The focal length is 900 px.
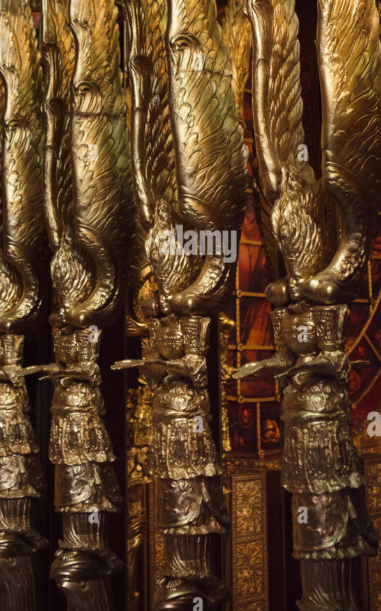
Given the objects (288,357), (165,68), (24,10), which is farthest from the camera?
(24,10)

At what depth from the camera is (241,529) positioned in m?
4.81

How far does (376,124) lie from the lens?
10.9ft

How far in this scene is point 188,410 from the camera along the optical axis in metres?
3.87

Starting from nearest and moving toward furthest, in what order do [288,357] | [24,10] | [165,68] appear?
[288,357] → [165,68] → [24,10]

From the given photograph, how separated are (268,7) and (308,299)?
1.19 meters

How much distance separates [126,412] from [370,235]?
185 centimetres

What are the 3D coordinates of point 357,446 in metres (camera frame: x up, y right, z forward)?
(-0.68, 0.81, 4.40)

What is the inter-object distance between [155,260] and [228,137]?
2.07ft

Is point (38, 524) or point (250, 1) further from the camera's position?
point (38, 524)

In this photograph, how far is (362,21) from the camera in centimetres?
330

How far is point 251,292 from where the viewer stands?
16.6ft

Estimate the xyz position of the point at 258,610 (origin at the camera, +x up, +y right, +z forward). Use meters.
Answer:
(-1.56, 0.35, 4.66)

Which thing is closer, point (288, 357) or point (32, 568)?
point (288, 357)

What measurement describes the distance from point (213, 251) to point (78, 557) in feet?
5.46

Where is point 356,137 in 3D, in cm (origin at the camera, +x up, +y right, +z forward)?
(62, 61, 330)

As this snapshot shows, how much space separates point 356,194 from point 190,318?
945 mm

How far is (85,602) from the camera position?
4.35m

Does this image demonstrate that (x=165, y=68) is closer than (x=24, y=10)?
Yes

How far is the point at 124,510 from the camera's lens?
15.1ft

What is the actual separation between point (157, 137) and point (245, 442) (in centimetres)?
168

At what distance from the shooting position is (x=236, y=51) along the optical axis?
4.71 metres

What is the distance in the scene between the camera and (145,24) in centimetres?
430
